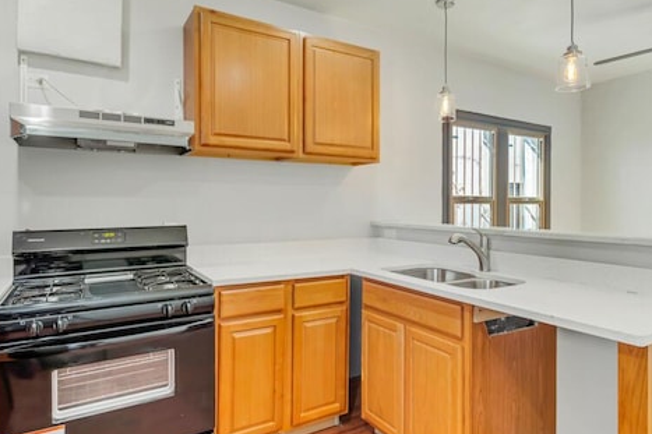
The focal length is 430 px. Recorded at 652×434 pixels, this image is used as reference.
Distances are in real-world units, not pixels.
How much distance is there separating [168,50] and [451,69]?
240 centimetres

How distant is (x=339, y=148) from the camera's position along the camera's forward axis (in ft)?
8.96

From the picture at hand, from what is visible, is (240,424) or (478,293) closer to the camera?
(478,293)

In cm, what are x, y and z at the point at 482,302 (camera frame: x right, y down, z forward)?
(61, 33, 162)

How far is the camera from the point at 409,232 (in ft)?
9.91

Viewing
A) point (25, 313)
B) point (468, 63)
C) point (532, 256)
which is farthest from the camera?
point (468, 63)

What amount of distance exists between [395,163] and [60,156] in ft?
7.41

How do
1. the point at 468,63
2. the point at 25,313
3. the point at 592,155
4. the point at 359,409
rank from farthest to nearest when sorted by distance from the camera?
the point at 592,155 > the point at 468,63 > the point at 359,409 > the point at 25,313

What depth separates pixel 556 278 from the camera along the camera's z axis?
2013mm

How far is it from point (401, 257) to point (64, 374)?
1994mm

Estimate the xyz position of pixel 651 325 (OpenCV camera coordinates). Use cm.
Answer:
(101, 34, 127)

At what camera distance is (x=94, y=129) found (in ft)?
6.60

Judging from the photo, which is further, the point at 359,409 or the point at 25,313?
the point at 359,409

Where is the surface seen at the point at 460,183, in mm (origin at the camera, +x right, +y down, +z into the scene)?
(1268, -317, 3945)

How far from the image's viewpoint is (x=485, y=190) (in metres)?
4.16

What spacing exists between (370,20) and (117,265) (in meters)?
2.41

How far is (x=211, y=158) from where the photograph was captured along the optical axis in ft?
8.81

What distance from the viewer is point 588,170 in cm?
485

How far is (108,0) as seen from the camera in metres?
2.30

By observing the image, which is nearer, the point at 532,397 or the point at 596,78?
the point at 532,397

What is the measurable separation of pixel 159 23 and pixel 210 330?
5.87ft

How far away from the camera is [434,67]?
362cm

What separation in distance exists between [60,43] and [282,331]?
1.85m
